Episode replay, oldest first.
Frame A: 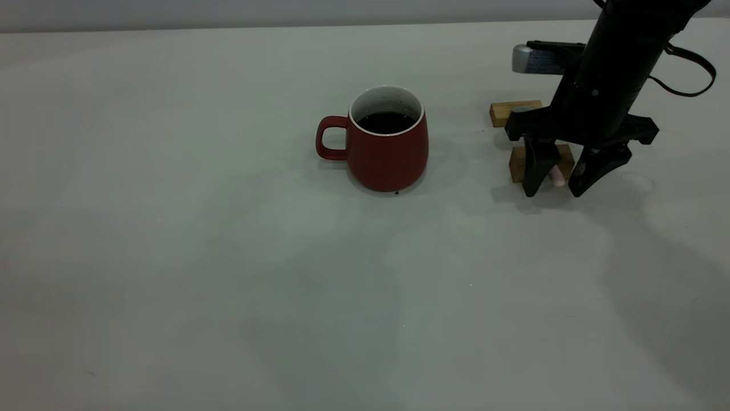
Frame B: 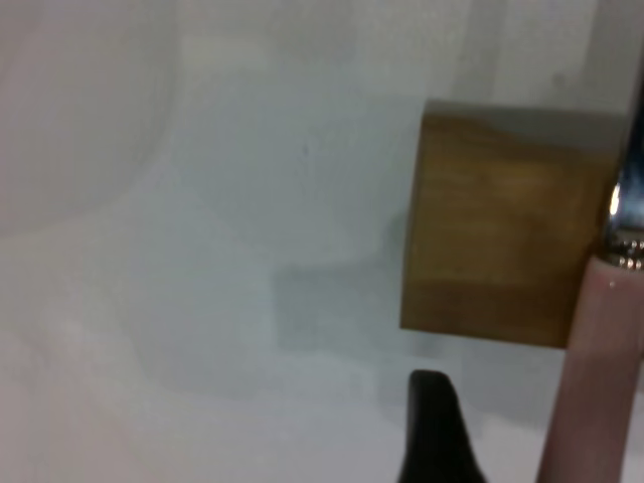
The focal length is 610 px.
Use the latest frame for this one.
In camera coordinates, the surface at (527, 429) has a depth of 7.5 in.
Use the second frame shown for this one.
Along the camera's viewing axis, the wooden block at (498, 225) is 4.9 in out.
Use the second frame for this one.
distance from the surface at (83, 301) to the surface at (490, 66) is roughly 5.5 in
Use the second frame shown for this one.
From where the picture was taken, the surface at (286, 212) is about 6.9 in away.
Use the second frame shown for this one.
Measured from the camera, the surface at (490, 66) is 5.9 in away.
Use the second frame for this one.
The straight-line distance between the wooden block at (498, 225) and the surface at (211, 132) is 3.3 in.
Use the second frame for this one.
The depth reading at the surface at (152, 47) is 6.4 in.
